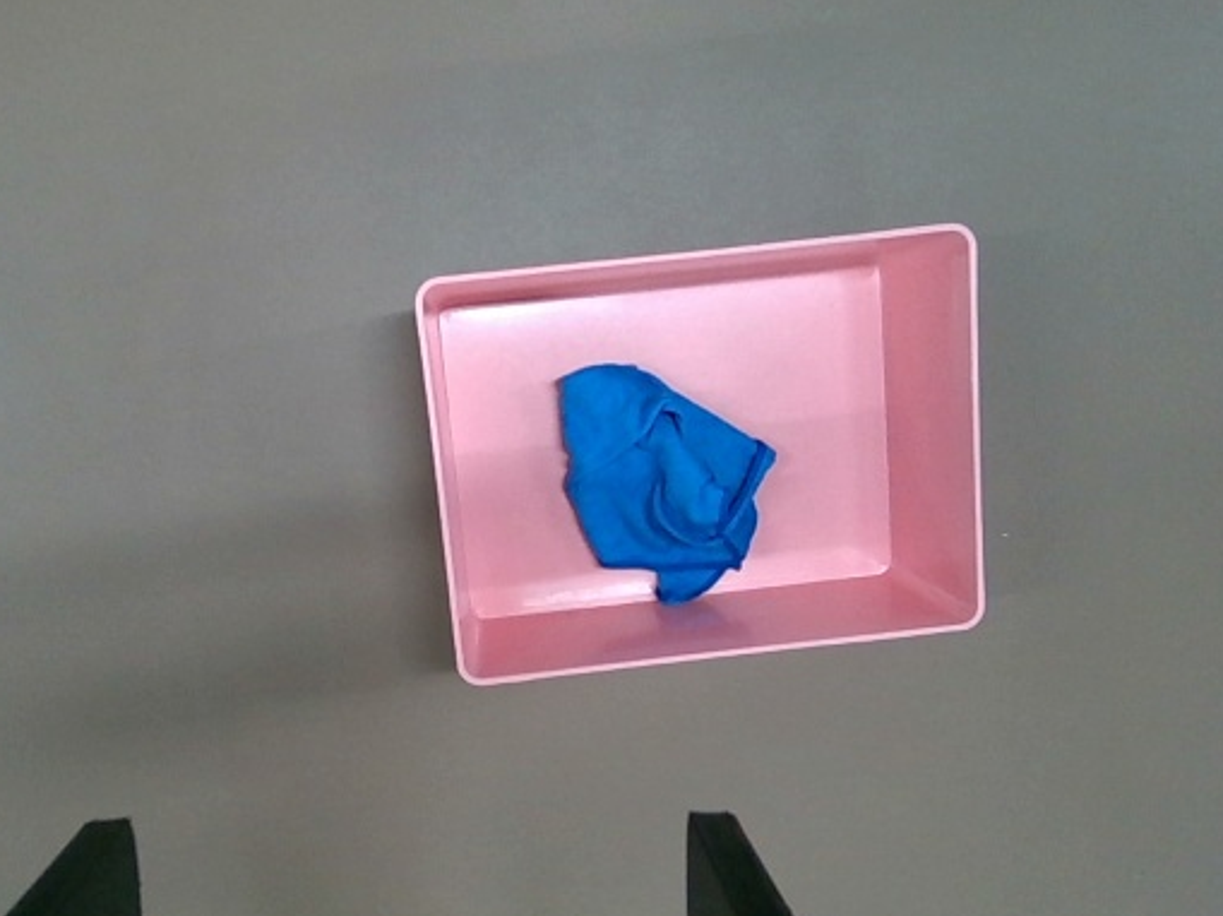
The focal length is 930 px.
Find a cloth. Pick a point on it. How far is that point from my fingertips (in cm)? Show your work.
Where the fingertips would meet: at (413, 833), depth ≈ 16.4 cm
Cloth: at (661, 489), depth ≈ 62.3 cm
Forward = object depth - fingertip depth = 62.3 - 16.4 = 45.9 cm
Right of the fingertips ≈ 13.6 cm
Down from the fingertips ≈ -6.3 cm
Distance = √(forward² + right² + down²) = √(45.9² + 13.6² + (-6.3)²) = 48.3 cm
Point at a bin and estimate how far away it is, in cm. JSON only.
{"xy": [448, 491], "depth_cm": 60.0}
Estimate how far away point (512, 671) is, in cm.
57.5
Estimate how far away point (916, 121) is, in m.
0.596
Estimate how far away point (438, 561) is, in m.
0.639
